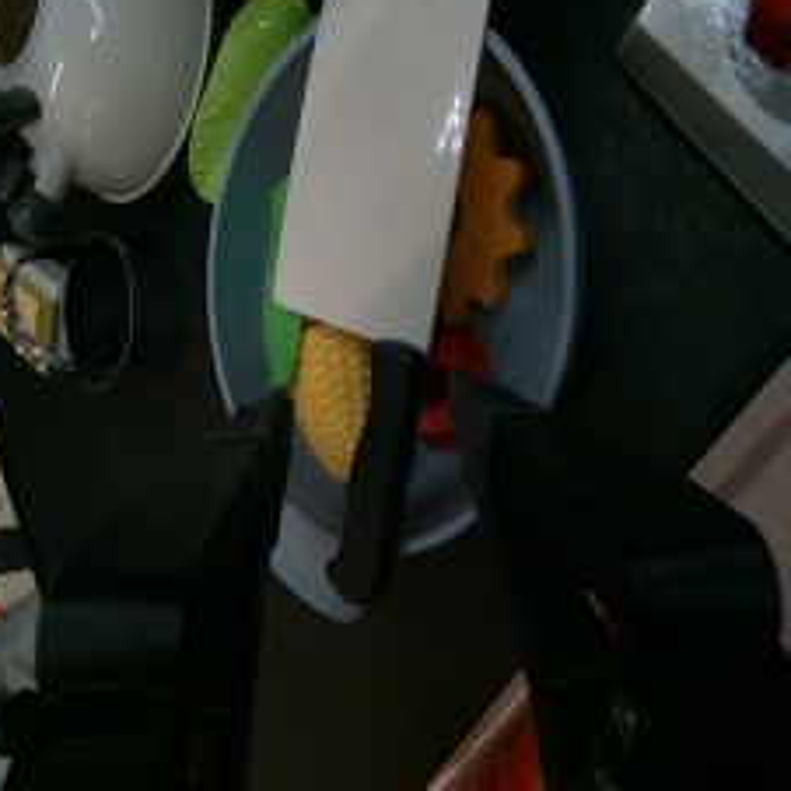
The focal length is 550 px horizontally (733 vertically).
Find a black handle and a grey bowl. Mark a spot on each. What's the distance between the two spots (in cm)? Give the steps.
Black handle: pixel (358, 572), depth ≈ 14.6 cm
Grey bowl: pixel (537, 309), depth ≈ 16.9 cm
Gap across the image ≈ 7.7 cm
Depth gap = 16.9 - 14.6 = 2.3 cm
Distance = √(gap across the image² + depth gap²) = √(7.7² + 2.3²) = 8.0 cm
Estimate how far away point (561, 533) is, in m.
0.090
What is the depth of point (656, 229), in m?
0.163
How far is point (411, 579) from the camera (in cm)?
20.7
